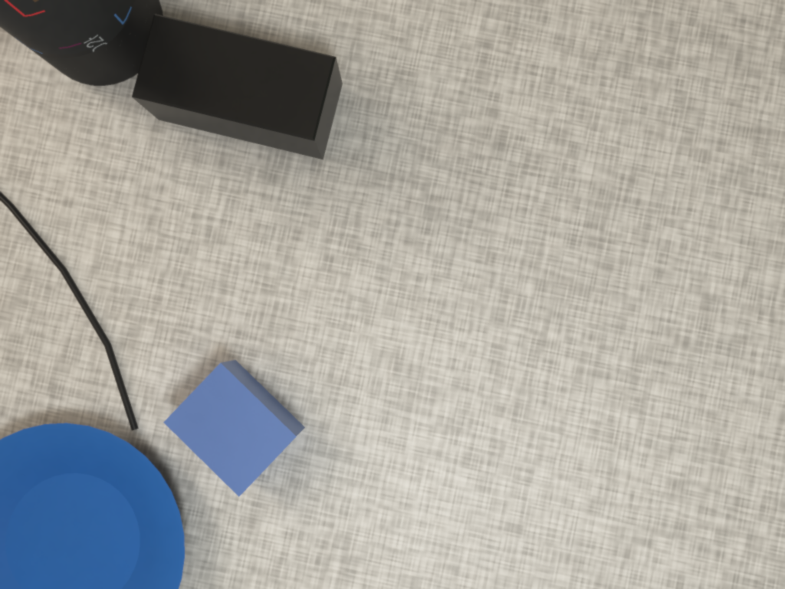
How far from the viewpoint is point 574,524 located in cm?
36.2

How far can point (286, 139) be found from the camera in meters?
0.349

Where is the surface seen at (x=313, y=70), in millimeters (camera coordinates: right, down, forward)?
(-42, -120, 337)

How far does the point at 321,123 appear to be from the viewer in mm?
344

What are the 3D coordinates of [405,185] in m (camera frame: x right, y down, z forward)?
(0.008, -0.065, 0.374)

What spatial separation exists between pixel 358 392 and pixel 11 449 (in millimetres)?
197

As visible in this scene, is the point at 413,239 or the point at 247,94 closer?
the point at 247,94

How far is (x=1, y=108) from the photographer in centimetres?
38.0

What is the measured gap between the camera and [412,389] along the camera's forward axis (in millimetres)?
367

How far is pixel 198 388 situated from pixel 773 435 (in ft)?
1.075

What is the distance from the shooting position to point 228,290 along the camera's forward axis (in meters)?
0.372

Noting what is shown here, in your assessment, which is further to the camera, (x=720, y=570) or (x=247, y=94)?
(x=720, y=570)

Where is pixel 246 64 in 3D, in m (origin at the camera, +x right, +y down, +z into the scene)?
(-0.079, -0.124, 0.338)

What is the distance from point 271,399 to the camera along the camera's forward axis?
360mm

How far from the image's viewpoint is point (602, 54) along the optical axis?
376mm

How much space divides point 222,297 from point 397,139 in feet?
0.460

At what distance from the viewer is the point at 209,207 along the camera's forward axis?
0.375 meters

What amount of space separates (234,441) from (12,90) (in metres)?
0.253

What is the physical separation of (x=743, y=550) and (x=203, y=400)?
31.7 centimetres

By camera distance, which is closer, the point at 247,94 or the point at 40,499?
the point at 247,94

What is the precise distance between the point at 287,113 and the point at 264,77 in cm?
2.3
